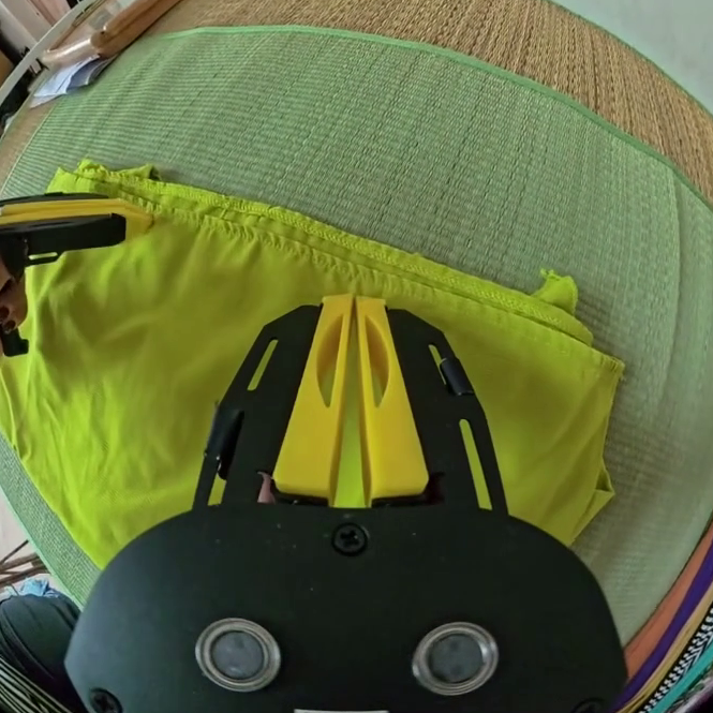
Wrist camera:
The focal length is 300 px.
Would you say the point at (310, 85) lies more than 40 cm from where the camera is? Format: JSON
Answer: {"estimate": false}
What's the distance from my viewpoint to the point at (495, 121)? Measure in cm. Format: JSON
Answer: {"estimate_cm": 21.3}
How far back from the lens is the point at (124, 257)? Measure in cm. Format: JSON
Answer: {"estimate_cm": 22.1}
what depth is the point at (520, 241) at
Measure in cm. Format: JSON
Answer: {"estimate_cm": 21.1}
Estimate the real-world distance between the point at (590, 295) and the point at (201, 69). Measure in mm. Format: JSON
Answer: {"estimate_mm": 512}
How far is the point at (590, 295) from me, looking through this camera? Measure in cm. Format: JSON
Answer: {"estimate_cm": 20.5}
